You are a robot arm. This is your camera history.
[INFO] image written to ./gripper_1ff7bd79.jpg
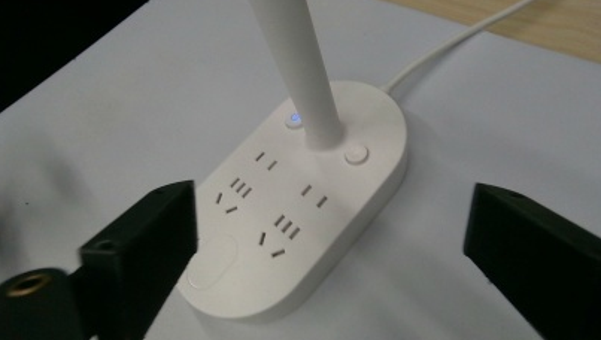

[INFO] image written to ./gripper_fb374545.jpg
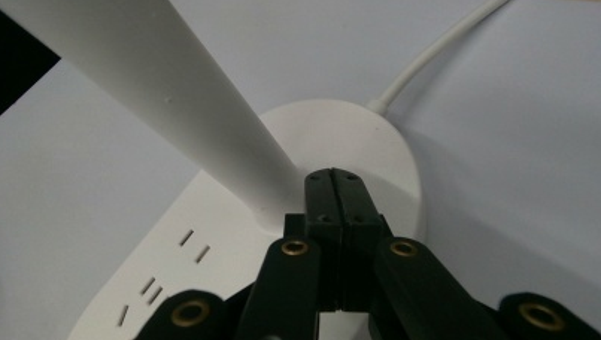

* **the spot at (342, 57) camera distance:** 19 cm.
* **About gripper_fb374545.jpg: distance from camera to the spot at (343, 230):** 7 cm.
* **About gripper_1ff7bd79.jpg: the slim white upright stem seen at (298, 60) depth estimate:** 15 cm.
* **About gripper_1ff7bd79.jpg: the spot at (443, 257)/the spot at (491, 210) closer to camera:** The spot at (491, 210).
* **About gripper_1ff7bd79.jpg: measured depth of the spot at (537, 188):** 19 cm.
